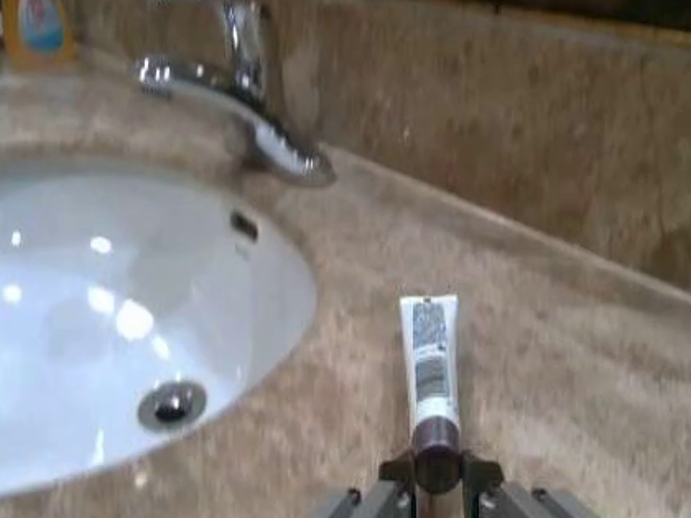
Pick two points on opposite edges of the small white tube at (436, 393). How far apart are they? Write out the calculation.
True size ≈ 2.0 cm
Edge pixels: (411, 394), (457, 393)
Apparent size = √((457 - 411)² + (394 - 393)²) = 46 px
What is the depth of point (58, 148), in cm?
59.3
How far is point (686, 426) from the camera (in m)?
0.281
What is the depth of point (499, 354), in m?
0.322
